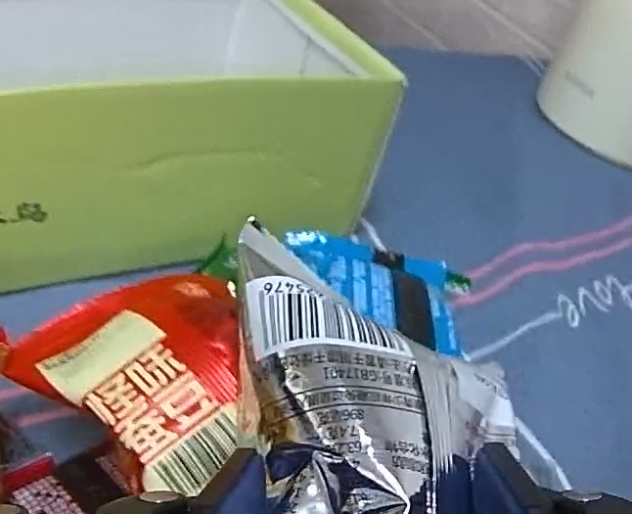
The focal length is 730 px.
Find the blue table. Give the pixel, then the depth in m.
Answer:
[607,308], 0.378 m

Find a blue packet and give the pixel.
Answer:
(372, 289)

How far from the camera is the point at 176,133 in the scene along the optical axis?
0.909 ft

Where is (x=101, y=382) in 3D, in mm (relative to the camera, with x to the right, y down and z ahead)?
(-62, 35, 200)

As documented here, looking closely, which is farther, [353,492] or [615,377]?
[615,377]

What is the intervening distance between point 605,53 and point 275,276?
0.44m

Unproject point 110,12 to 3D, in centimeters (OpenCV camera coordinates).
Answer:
(-11.8, -13.9, 38.9)

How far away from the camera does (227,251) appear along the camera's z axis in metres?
0.33

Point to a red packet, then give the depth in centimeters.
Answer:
[157,387], 19.6 centimeters

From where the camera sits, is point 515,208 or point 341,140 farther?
point 515,208

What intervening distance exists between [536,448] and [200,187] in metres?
0.18

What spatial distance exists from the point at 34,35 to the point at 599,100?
40.0 centimetres

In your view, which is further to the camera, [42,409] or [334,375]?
[42,409]

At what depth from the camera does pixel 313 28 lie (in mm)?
366

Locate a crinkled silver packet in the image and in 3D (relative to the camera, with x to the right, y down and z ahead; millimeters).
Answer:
[352,406], at (7, 30, 143)

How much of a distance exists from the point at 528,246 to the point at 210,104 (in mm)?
213

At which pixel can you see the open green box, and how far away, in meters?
(49, 122), 0.248 meters

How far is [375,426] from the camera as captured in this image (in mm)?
141

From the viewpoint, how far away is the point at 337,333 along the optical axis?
15.4cm

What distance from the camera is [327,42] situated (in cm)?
35.5

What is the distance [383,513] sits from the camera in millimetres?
131

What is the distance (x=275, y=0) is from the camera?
395mm
